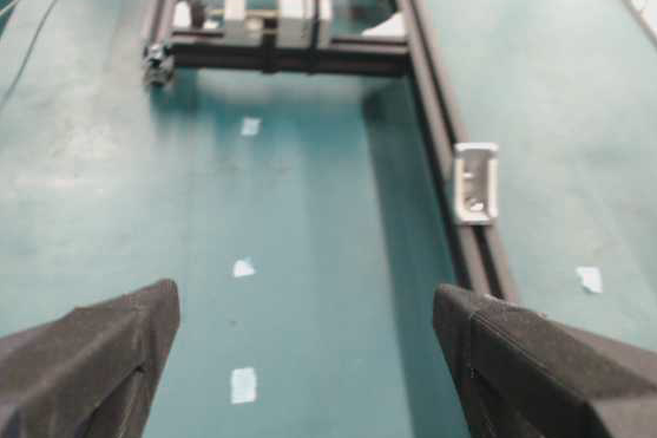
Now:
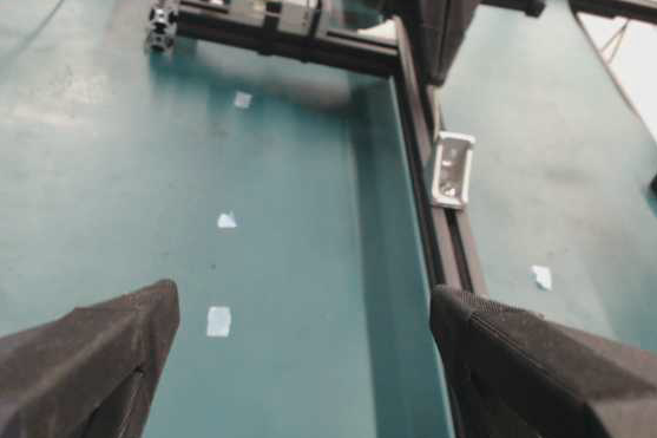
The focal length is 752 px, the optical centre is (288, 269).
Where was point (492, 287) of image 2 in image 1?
[531, 300]
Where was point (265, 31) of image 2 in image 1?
[265, 50]
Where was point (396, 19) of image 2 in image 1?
[404, 11]
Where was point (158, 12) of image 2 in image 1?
[152, 48]
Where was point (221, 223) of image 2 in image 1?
[237, 272]
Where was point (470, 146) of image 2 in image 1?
[491, 155]
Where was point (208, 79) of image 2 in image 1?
[212, 109]
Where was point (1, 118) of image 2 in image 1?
[4, 190]
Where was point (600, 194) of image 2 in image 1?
[647, 170]
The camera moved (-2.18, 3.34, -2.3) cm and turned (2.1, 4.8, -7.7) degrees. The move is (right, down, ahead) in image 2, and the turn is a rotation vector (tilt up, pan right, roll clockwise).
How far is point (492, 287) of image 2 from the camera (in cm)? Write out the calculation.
Same point in image 1: (531, 300)
Lens distortion: small
With the camera's turn undone = (531, 300) rotated by (-2.1, -4.8, 7.7) degrees = (456, 354)
Parallax in y = 354 - 287 = 67 px
Pixels from centre = 354 - 269 = 85 px
Depth = (focal length × move down - pixels from centre × move ahead) / parallax = (752 × 3.34 - 85 × (-2.3)) / 67 = (2511.68 - (-195.5)) / 67 = 2707.18 / 67 = 40.4 cm
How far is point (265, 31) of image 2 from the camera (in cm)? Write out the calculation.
Same point in image 1: (265, 50)
Lens distortion: small
With the camera's turn undone = (265, 50) rotated by (-2.1, -4.8, 7.7) degrees = (230, 73)
Parallax in y = 73 - 31 = 42 px
Pixels from centre = 73 - 269 = -196 px
Depth = (focal length × move down - pixels from centre × move ahead) / parallax = (752 × 3.34 - (-196) × (-2.3)) / 42 = (2511.68 - 450.8) / 42 = 2060.88 / 42 = 49.1 cm
